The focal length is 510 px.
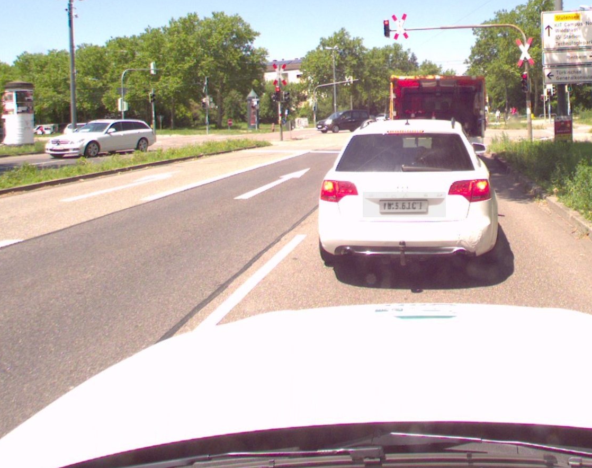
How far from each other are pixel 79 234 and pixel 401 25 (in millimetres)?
20340

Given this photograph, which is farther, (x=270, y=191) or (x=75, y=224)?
(x=270, y=191)

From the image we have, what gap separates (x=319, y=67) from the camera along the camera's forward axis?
235 ft

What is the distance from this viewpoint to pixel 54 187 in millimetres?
13294

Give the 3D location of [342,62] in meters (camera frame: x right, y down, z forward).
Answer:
(6.61, -24.45, 72.75)

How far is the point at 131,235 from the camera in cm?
740

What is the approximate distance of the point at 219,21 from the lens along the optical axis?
6865 cm

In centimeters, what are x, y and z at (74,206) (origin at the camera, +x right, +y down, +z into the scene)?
(-373, -59, 1016)

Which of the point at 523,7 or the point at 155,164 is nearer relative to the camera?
the point at 155,164

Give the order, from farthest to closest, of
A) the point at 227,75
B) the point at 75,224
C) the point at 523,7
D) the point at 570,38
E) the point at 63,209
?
1. the point at 227,75
2. the point at 523,7
3. the point at 570,38
4. the point at 63,209
5. the point at 75,224

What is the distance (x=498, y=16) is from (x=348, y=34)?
22.8m

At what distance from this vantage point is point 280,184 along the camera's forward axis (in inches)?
457

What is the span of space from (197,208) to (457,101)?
728 cm

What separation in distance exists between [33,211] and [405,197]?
7.40 meters

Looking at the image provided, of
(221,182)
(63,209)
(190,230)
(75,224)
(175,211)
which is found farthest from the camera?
(221,182)

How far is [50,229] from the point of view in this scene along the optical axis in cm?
820

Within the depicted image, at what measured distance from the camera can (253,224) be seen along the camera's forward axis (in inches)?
292

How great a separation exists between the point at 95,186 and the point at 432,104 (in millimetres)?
8744

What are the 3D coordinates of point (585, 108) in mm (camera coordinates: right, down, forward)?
(34510, -13929, 54749)

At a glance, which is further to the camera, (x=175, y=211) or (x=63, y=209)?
(x=63, y=209)

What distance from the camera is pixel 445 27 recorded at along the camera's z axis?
2246cm

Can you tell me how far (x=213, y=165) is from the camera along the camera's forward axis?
16.5 meters

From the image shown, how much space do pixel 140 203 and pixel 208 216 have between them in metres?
2.09
